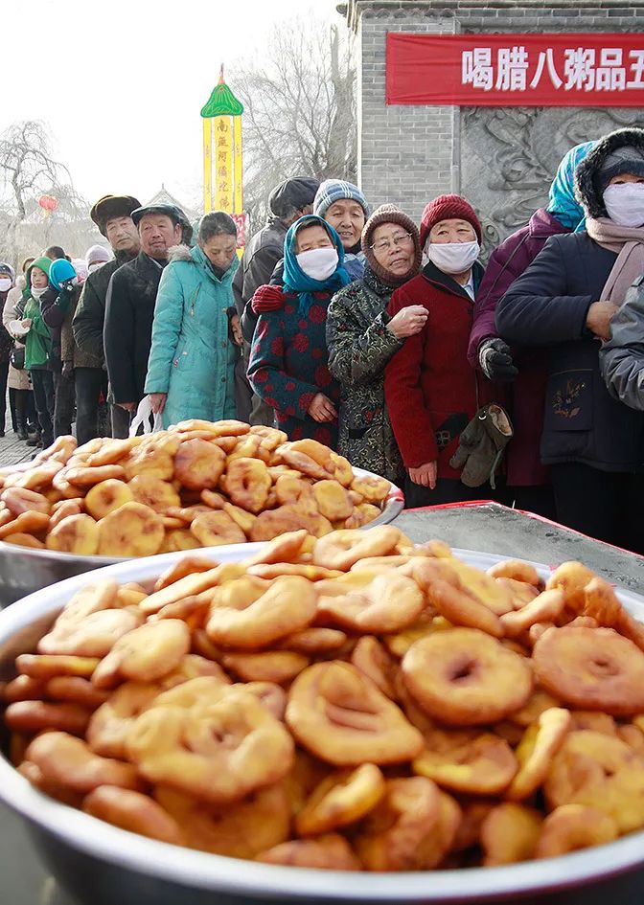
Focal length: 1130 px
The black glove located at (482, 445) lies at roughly 3.33 metres from the camera.
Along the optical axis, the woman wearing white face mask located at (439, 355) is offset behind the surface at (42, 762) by 1.85 metres.
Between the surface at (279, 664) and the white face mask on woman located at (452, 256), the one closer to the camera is the surface at (279, 664).
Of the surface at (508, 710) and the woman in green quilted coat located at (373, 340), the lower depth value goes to the surface at (508, 710).
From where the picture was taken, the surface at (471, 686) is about 1.69 metres away.
